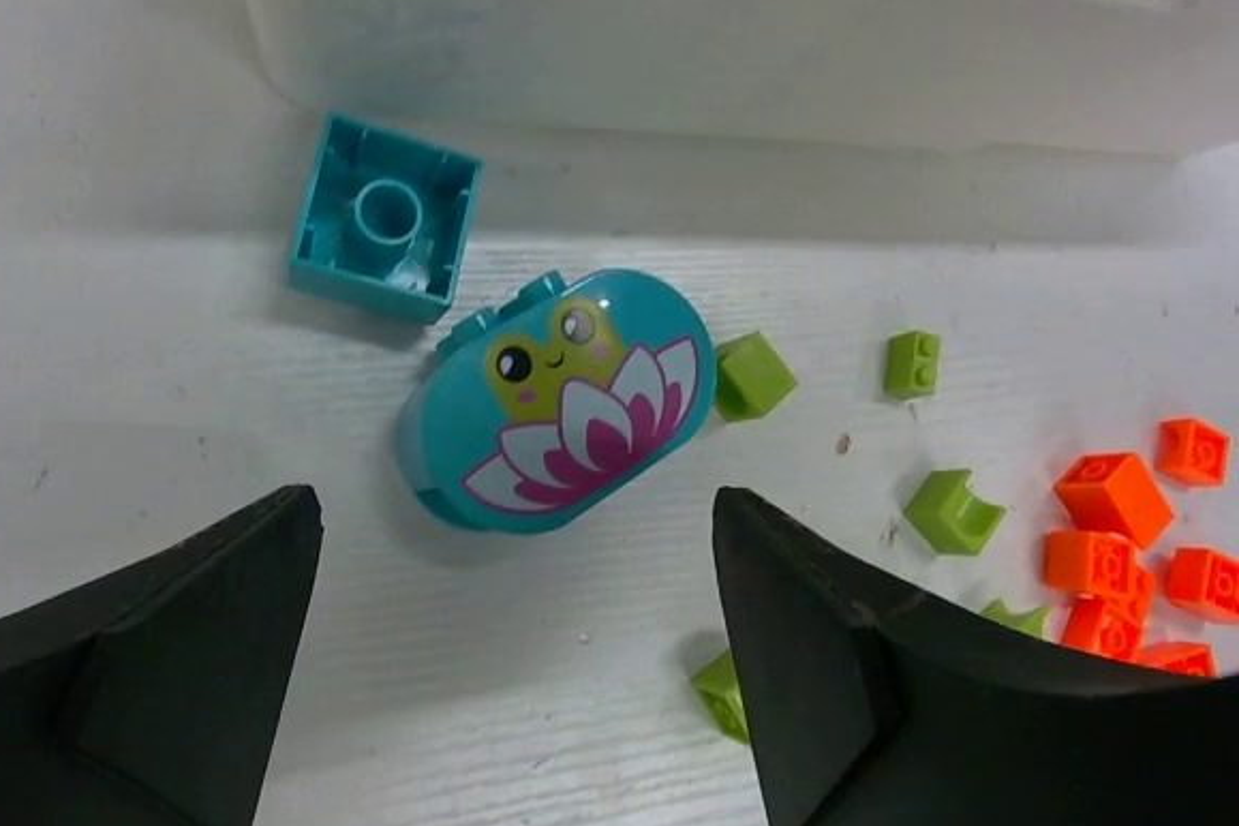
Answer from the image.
If the camera were centred on the orange brick @ (1107, 493) and should pan to centre the green brick @ (912, 354), which pan direction would be an error, left or right? Right.
If the green brick @ (912, 354) were pushed directly away from the orange brick @ (1107, 493), would it move to the right or left in the image? Left.
